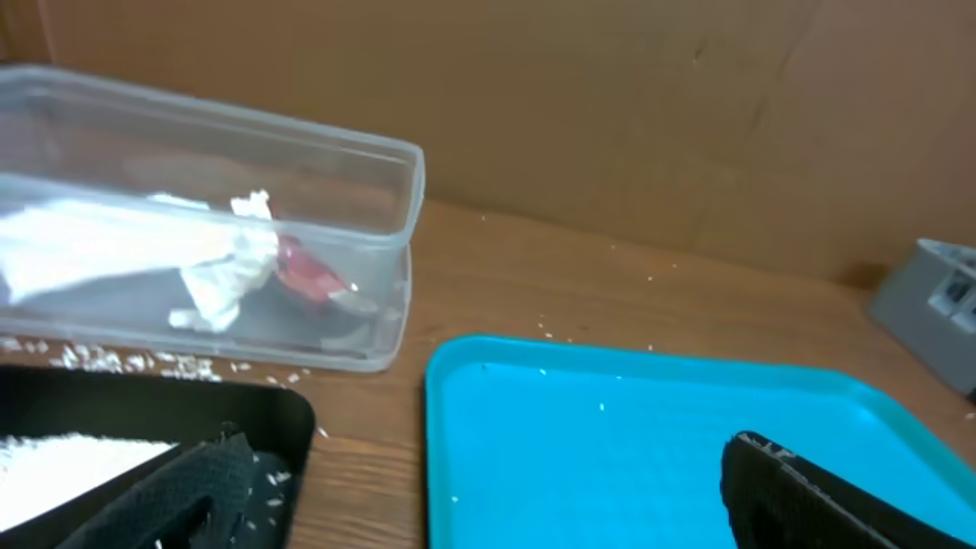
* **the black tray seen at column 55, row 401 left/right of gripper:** left
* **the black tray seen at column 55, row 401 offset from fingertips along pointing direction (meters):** 0.117
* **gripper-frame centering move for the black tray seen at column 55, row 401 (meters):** left 0.212, then down 0.088
